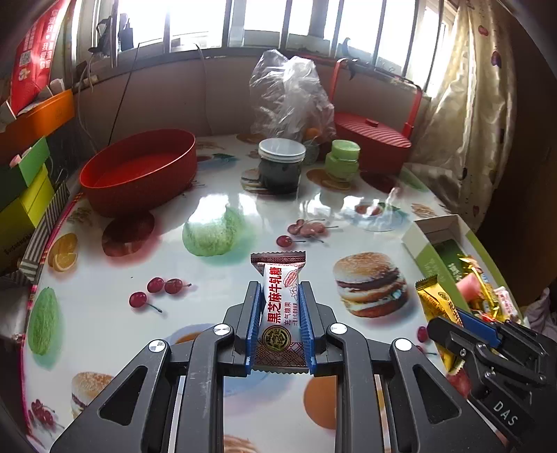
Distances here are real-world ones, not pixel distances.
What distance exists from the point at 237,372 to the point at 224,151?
0.41m

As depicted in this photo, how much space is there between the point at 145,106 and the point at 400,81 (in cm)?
75.2

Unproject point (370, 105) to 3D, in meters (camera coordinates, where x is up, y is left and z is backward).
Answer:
(0.385, -0.279, -0.511)

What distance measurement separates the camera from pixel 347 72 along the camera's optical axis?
0.43 m

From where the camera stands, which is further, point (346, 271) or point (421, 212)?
point (421, 212)

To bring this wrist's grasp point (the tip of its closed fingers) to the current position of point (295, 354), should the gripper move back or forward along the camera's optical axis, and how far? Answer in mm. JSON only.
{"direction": "back", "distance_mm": 37}

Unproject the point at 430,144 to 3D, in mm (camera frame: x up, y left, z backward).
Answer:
(325, -561, -580)

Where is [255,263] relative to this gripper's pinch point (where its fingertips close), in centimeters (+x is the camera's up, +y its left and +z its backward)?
(1.6, 1.3, -0.2)

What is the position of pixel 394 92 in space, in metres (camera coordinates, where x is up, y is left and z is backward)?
(0.453, -0.379, -0.498)

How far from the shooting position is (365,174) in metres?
0.40

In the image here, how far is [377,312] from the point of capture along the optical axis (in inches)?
7.59

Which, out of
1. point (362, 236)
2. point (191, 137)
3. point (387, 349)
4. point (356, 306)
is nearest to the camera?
point (387, 349)

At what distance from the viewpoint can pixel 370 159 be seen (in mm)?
391

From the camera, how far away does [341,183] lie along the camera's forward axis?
1.163 ft

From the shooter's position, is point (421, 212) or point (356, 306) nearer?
point (356, 306)

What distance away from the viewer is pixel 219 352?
0.07 m

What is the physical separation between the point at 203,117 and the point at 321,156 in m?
0.30

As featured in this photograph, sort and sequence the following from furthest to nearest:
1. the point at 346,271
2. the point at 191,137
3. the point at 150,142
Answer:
the point at 150,142, the point at 191,137, the point at 346,271

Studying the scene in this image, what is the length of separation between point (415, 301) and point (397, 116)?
2.111 feet

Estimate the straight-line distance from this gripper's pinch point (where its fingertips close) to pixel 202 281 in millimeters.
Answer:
103

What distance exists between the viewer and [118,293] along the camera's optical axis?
173 millimetres

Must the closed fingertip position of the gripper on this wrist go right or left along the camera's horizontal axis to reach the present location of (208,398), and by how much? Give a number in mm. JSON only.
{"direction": "left", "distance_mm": 19}

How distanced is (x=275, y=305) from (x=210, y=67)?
0.51 m

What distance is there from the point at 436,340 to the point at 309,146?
1.184 ft

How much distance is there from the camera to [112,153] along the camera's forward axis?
307 millimetres

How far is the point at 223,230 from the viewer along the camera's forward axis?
9.86 inches
